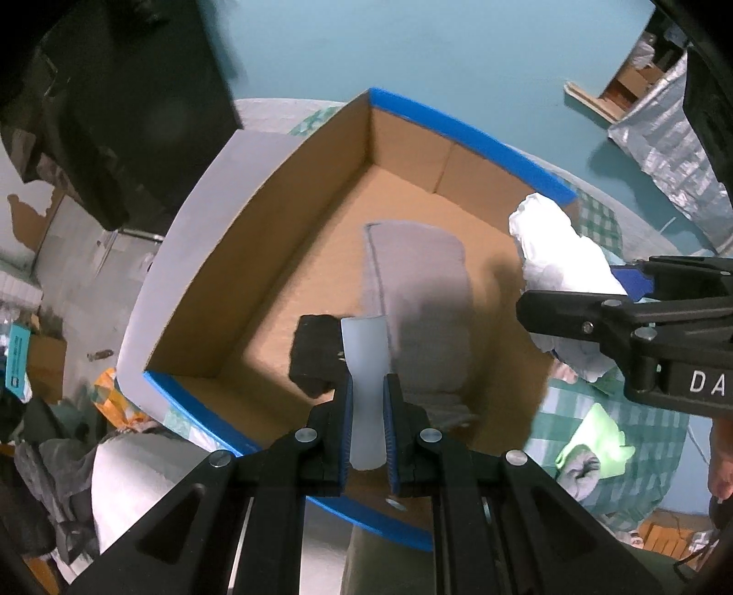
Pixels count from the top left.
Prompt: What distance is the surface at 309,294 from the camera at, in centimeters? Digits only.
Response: 26.7

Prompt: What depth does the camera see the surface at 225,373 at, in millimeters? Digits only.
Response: 241

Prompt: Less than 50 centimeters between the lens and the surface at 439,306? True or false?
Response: True.

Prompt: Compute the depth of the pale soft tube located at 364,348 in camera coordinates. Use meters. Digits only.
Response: 0.118

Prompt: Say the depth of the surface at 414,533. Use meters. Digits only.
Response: 0.129

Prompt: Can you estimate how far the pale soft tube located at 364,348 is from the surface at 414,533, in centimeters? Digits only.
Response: 12.5

